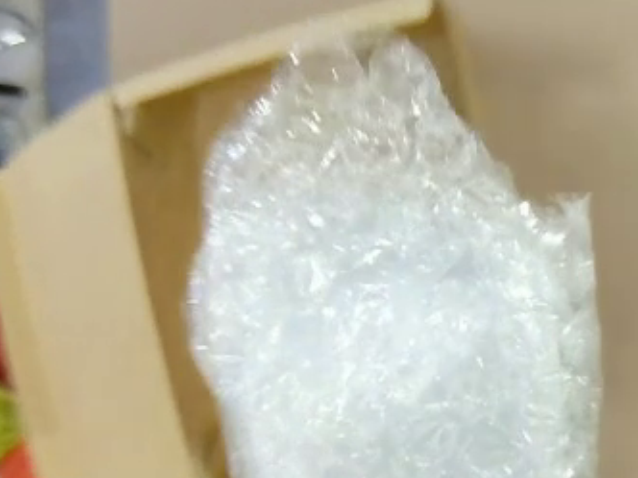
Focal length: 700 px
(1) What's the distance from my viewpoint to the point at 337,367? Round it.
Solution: That's 9 centimetres.
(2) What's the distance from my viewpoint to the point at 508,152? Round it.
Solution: That's 39 centimetres.
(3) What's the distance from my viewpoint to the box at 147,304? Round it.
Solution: That's 37 centimetres.
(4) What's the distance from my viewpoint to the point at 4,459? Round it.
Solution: That's 141 centimetres.
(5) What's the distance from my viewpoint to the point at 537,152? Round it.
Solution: That's 38 centimetres.
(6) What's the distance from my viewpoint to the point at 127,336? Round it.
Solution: That's 38 centimetres.
